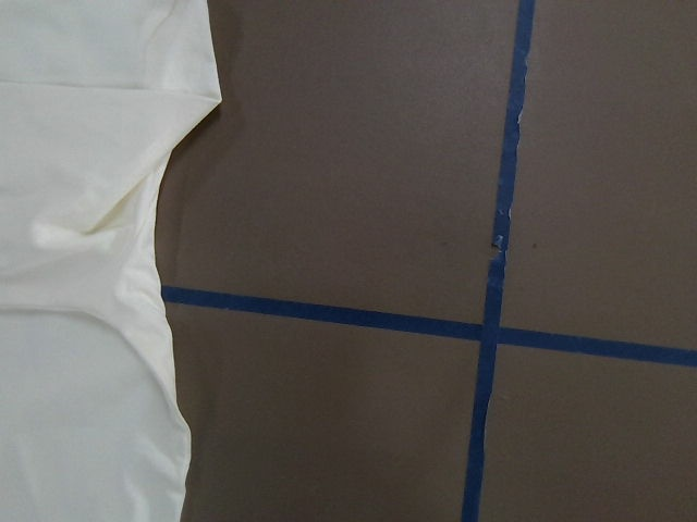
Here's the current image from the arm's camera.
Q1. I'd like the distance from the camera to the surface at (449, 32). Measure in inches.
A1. 12.7 in.

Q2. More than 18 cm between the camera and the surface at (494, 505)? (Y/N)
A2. Y.

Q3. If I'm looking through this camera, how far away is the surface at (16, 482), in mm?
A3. 310 mm.

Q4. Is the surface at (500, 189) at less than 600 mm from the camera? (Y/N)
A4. Y.

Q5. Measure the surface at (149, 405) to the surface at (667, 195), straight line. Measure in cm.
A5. 34.2 cm.

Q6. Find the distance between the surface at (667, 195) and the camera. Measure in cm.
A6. 31.0 cm.

